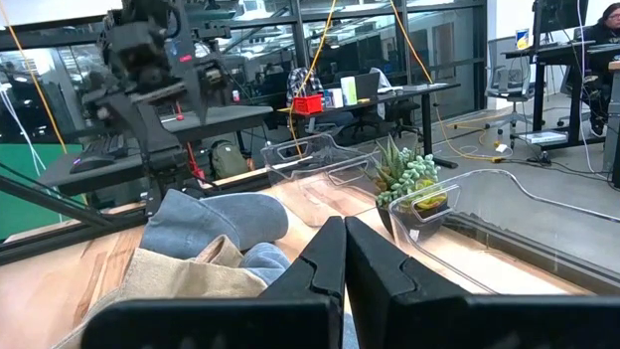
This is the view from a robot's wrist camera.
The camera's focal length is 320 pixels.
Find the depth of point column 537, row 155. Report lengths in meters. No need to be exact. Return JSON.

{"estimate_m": 3.11}

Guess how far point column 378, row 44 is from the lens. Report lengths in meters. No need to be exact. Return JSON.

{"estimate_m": 4.19}

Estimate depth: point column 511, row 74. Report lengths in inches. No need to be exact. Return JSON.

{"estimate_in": 136}

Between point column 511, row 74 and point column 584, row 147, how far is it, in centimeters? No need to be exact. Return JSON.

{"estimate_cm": 104}

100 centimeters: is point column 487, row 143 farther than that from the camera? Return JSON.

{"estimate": true}

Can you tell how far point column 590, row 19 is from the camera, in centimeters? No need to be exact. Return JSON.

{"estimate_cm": 263}

